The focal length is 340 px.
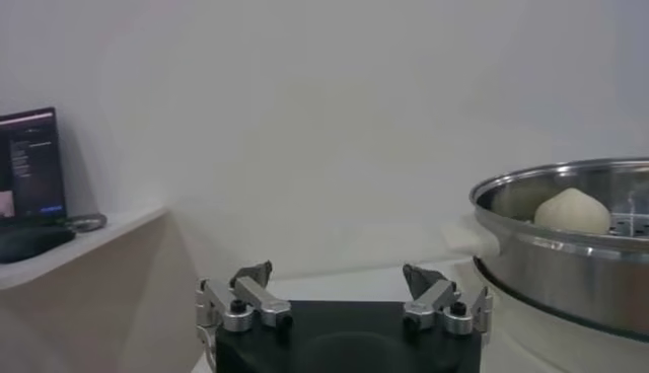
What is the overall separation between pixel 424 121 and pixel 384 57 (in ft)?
0.47

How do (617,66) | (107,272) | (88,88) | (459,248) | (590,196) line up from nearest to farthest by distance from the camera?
(459,248) → (590,196) → (617,66) → (88,88) → (107,272)

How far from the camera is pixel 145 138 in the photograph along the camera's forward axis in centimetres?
74.2

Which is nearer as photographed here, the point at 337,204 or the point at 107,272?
the point at 337,204

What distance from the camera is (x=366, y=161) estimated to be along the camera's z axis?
68.4 cm

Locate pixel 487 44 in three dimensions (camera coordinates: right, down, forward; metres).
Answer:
(0.302, -0.274, 0.615)

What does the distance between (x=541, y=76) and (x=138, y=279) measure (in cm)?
98.0

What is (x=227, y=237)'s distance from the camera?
0.76 metres

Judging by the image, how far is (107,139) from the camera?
0.76m

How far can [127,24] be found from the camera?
2.307 feet

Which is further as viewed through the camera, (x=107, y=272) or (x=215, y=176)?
(x=107, y=272)

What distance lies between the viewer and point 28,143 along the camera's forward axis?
759 millimetres

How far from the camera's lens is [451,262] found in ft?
2.20

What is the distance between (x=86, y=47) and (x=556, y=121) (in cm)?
97.9

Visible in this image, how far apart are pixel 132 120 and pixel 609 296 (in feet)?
2.75

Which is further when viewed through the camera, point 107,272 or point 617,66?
point 107,272

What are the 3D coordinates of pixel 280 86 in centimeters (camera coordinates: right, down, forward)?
(-9.0, -21.4, 67.9)

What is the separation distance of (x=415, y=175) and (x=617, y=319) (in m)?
0.46

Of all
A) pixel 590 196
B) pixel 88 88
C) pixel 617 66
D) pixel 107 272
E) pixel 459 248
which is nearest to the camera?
pixel 459 248

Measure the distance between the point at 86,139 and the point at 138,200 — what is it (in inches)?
7.14

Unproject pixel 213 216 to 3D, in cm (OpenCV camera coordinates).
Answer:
(-25.1, 5.5, 75.4)

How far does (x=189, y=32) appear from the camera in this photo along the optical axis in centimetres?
68.7

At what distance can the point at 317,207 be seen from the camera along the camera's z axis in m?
0.72
